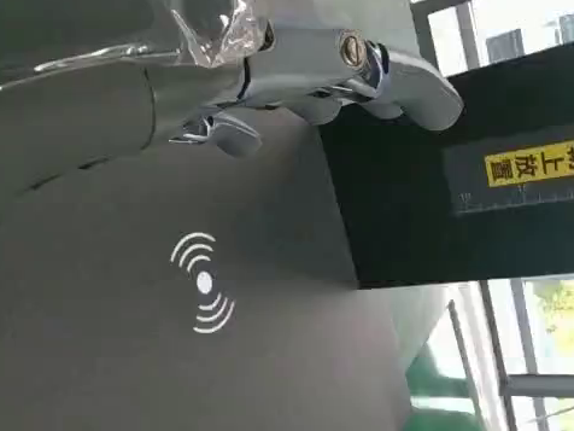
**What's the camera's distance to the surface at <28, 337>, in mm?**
192 mm

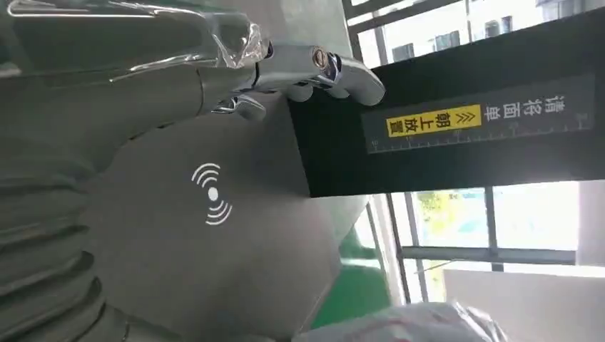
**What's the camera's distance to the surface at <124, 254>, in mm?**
189 mm

